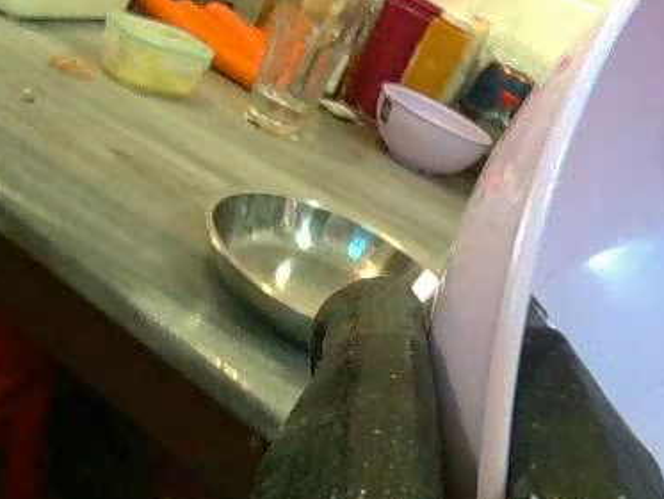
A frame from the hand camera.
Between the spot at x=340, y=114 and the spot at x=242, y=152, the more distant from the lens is the spot at x=340, y=114.
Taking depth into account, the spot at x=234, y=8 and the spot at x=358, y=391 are ninety-nine centimetres apart.
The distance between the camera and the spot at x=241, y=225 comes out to forty-three centimetres.
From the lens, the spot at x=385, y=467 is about six centimetres away.
